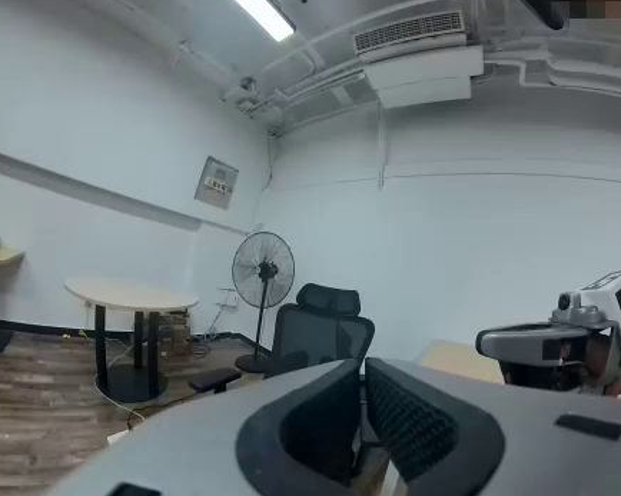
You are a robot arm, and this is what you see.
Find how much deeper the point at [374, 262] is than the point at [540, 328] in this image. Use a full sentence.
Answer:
The point at [374, 262] sits deeper in the scene than the point at [540, 328], by 1.71 meters.
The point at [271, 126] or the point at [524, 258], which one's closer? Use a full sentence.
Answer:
Depth-wise, of the point at [524, 258] and the point at [271, 126], the nearer is the point at [524, 258].
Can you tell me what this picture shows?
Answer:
It shows a white-walled room with some furniture and a fan, seen past the dark jaws of a gripper over a grey surface.
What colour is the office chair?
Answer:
The office chair is black.
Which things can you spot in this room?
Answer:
I can see a standing fan, an office chair, a round table, a gripper, a ceiling light and an air conditioning unit.
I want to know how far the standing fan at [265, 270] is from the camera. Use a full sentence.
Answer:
The camera sees the standing fan at [265, 270] at a depth of 2.24 meters.
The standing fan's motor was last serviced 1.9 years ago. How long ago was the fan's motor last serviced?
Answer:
It was last serviced 1.9 years ago.
